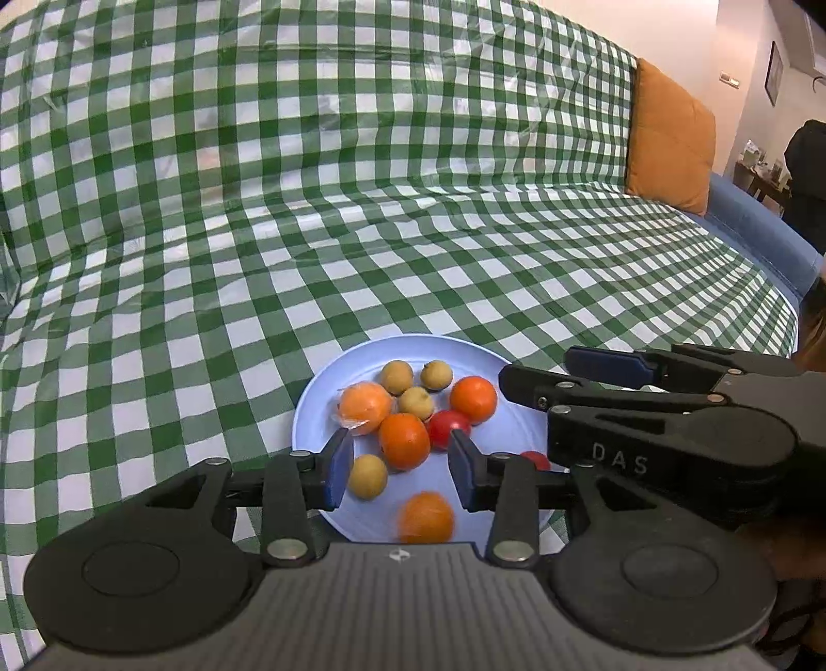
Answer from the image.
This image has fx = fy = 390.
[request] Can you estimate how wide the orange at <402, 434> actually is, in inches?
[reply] About 1.3 in, judging by the image.
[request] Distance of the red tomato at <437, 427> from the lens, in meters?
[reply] I'd say 0.265 m.
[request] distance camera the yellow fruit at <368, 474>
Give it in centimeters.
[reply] 23.4 cm.
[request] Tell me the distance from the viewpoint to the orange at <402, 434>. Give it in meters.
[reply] I'd estimate 0.246 m.
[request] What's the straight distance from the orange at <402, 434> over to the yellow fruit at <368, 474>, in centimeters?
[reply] They're about 3.4 cm apart.
